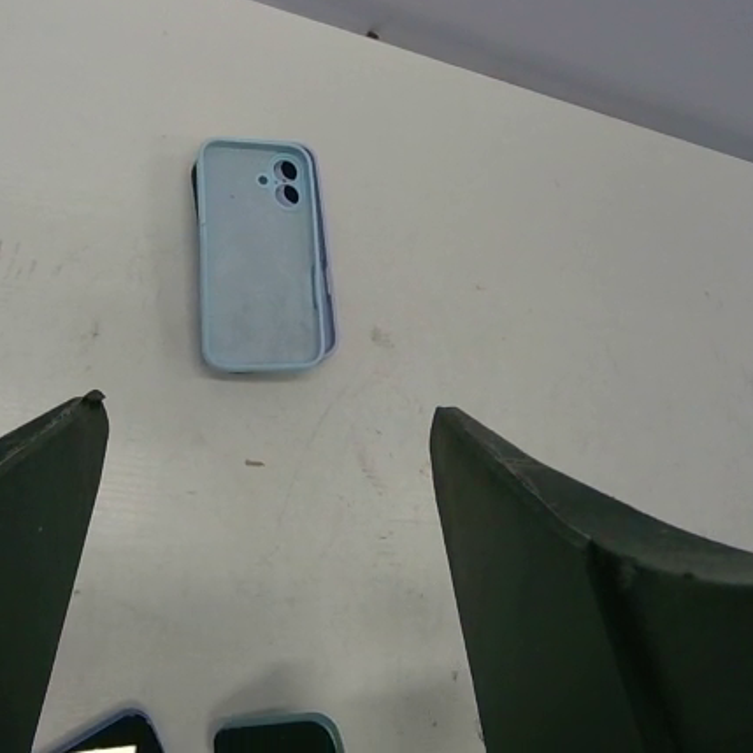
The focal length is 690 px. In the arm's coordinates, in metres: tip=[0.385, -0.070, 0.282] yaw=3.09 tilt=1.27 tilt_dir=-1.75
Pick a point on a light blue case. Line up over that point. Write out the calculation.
Light blue case: at (262, 234)
Spot straight below the gripper: (100, 525)
Gap right in the picture ≈ 0.081 m
Gap up in the picture ≈ 0.185 m
Picture right, in the arm's axes = (cos(yaw), sin(yaw)) = (cos(3.09), sin(3.09)) = (-0.999, 0.052)
Picture up, in the arm's axes = (-sin(yaw), cos(yaw)) = (-0.052, -0.999)
Move = gap right * picture right + gap up * picture up = 0.081 * (-0.999, 0.052) + 0.185 * (-0.052, -0.999) = (-0.091, -0.181) m
Target = tip + move = (0.385, -0.070) + (-0.091, -0.181) = (0.294, -0.251) m
Length of the move = sqrt((-0.091)^2 + (-0.181)^2) = 0.203 m
Lined up already (within 0.02 m)? 0.203 >= 0.02, so no
